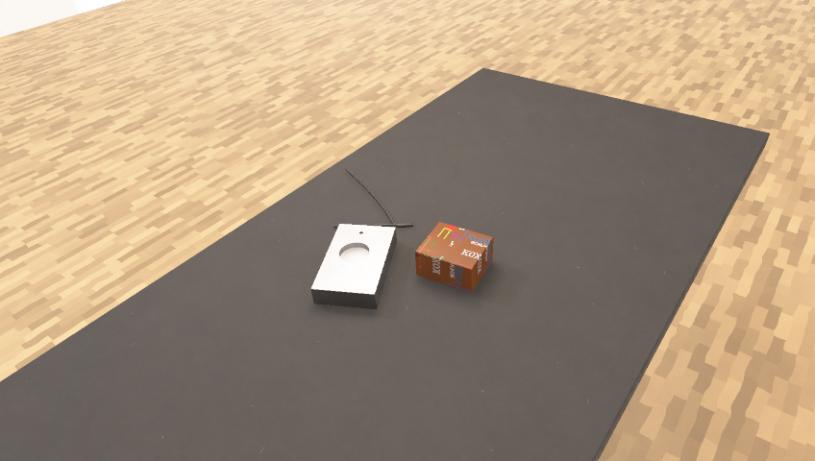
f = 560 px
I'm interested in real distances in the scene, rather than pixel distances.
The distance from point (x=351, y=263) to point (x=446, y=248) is 12.8 cm.
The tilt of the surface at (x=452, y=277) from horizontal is 90°.
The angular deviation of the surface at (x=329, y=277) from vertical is 90°.
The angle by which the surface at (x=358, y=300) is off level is 90°.
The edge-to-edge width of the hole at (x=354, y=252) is 4.2 cm.
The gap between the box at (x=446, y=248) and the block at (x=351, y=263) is 4.0 cm.
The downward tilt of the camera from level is 38°.
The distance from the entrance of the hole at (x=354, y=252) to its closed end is 0.9 cm.
